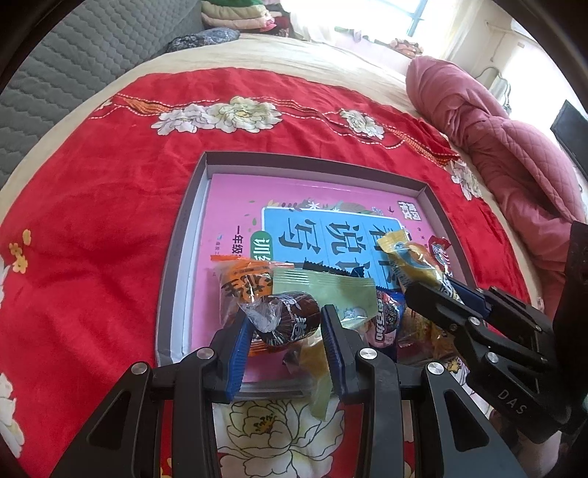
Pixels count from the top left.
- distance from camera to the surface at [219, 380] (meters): 0.069
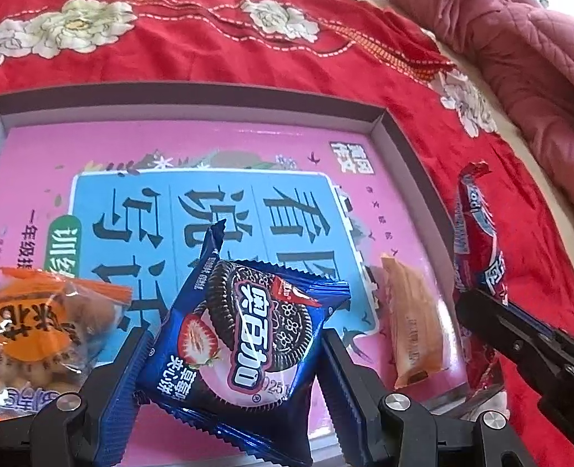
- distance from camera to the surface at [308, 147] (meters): 0.247
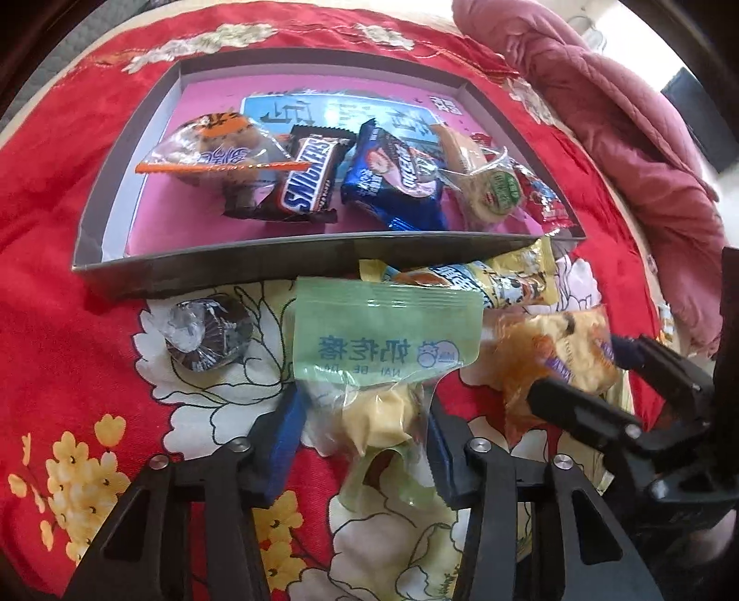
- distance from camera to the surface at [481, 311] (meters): 0.112
